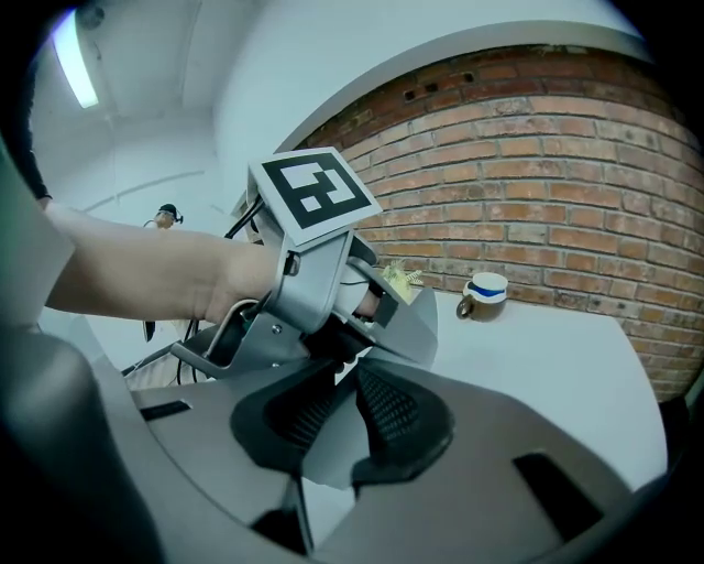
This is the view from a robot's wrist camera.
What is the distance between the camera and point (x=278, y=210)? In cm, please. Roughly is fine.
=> 9
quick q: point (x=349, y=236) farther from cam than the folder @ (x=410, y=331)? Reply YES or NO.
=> NO
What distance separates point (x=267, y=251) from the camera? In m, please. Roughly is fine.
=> 0.11
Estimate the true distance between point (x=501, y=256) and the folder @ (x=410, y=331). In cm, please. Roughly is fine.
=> 49
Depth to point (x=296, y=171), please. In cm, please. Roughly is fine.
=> 10
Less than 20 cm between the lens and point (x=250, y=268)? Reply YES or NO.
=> YES
